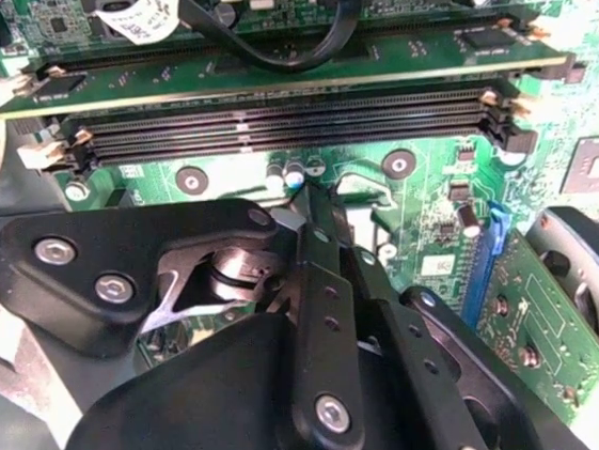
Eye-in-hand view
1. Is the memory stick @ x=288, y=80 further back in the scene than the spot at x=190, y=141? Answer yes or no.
no
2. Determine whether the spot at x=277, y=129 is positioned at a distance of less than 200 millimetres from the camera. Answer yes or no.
yes
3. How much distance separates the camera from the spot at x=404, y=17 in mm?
122 millimetres
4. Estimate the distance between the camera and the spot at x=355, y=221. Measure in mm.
163 millimetres
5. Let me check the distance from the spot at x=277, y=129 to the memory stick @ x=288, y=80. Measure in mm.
42 millimetres
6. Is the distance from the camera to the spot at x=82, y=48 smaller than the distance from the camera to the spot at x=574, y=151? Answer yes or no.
yes
